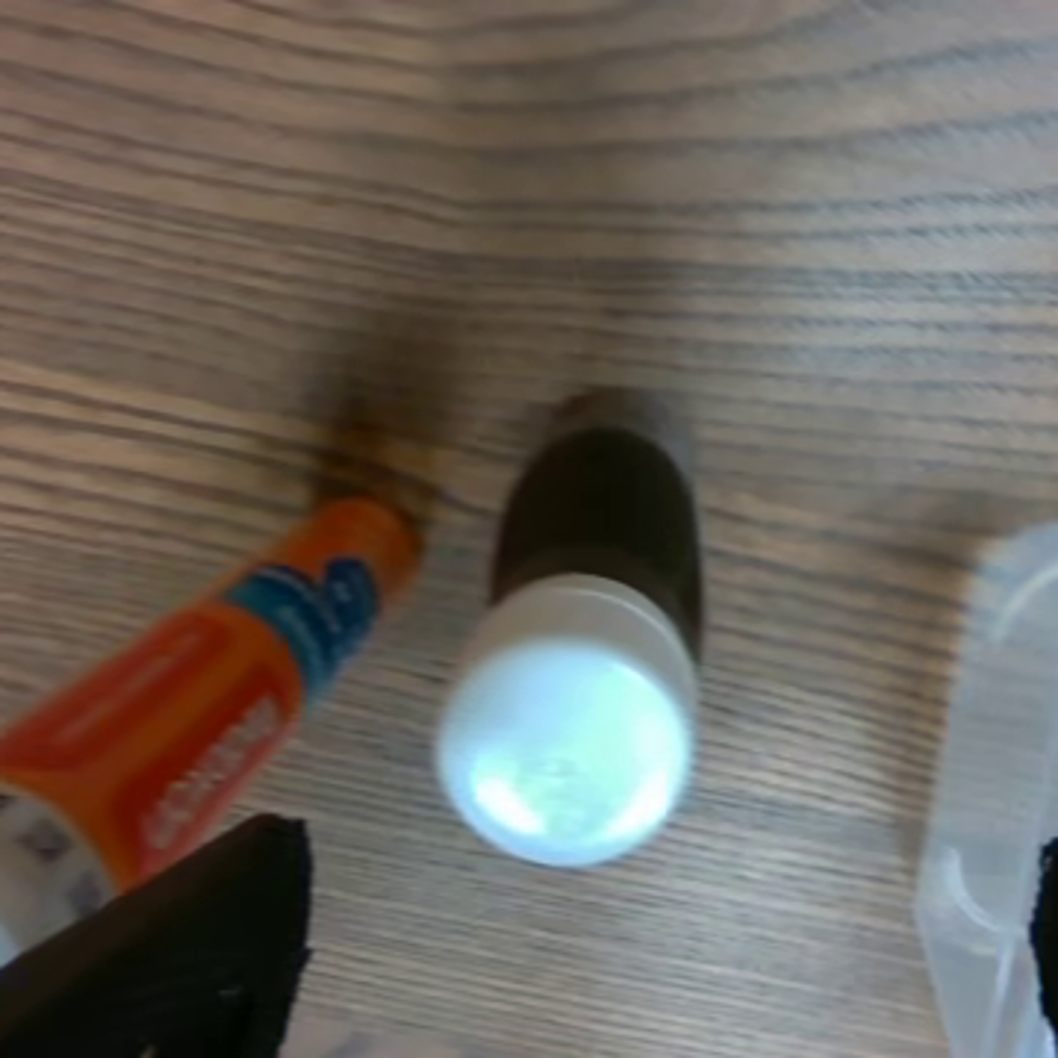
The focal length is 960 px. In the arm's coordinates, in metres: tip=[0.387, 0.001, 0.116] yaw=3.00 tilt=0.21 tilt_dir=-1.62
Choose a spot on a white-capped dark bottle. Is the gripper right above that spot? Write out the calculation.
White-capped dark bottle: pixel (579, 694)
Spot straight below the gripper: (665, 806)
Offset right in the image ≈ -0.009 m
Offset up in the image ≈ 0.015 m
Image right, in the arm's axes = (cos(yaw), sin(yaw)) = (cos(3.00), sin(3.00)) = (-0.990, 0.141)
Image up, in the arm's axes = (-sin(yaw), cos(yaw)) = (-0.141, -0.990)
Move = offset right * image right + offset up * image up = -0.009 * (-0.990, 0.141) + 0.015 * (-0.141, -0.990) = (0.007, -0.016) m
New position = tip + move = (0.387, 0.001) + (0.007, -0.016) = (0.394, -0.015) m
Distance to move = sqrt(0.007^2 + (-0.016)^2) = 0.017 m
Lined up (within 0.02 m)? 0.017 < 0.02, so yes
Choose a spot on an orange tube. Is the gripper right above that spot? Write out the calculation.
Orange tube: pixel (166, 723)
Spot straight below the gripper: (665, 806)
Offset right in the image ≈ -0.063 m
Offset up in the image ≈ 0.003 m
Image right, in the arm's axes = (cos(yaw), sin(yaw)) = (cos(3.00), sin(3.00)) = (-0.990, 0.141)
Image up, in the arm's axes = (-sin(yaw), cos(yaw)) = (-0.141, -0.990)
Move = offset right * image right + offset up * image up = -0.063 * (-0.990, 0.141) + 0.003 * (-0.141, -0.990) = (0.062, -0.012) m
New position = tip + move = (0.387, 0.001) + (0.062, -0.012) = (0.449, -0.011) m
Distance to move = sqrt(0.062^2 + (-0.012)^2) = 0.063 m
Lined up (within 0.02 m)? 0.063 >= 0.02, so no
